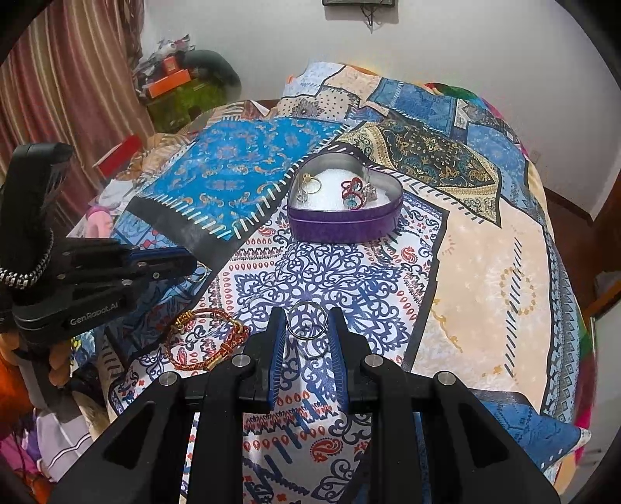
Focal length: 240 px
Query: Does the point at (121, 332) sit beyond the 7 cm mark from the camera?
Result: Yep
Query: Please tell me whether the point at (414, 408) or the point at (502, 233) is farther from the camera.
Result: The point at (502, 233)
Query: What is the distance between the camera and the point at (256, 210)?
Result: 23.2 cm
Query: Report the point-to-point distance between the point at (212, 283) and the point at (414, 408).
Result: 16.9 cm
Query: How far is the point at (415, 300) from where the picture was taken?
Result: 14.5 cm
